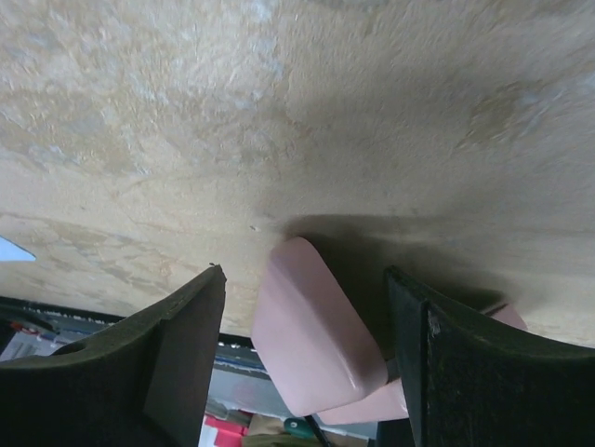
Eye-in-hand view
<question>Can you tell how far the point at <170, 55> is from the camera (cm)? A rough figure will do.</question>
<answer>10cm</answer>
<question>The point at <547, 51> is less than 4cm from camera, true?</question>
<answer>No</answer>
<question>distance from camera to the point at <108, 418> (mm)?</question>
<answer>65mm</answer>
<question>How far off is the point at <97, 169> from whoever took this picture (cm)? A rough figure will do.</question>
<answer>15cm</answer>
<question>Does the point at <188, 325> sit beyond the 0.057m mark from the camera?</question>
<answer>Yes</answer>
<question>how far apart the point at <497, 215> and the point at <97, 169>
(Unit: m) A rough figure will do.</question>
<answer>0.16m</answer>
